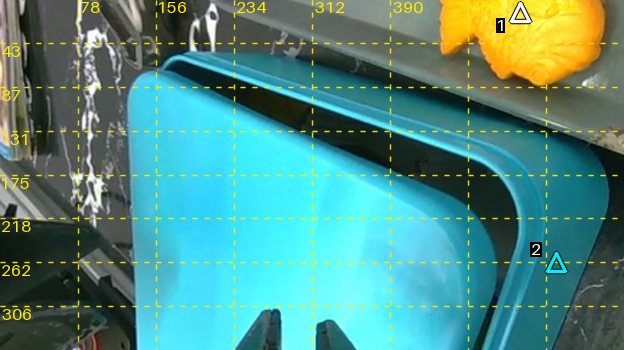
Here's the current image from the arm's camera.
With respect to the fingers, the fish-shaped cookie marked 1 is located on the right.
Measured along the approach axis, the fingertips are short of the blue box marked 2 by 0.8 inches.
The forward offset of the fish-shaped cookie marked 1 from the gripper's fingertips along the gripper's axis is 3.3 inches.
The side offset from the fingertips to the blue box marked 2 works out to 2.9 inches to the right.
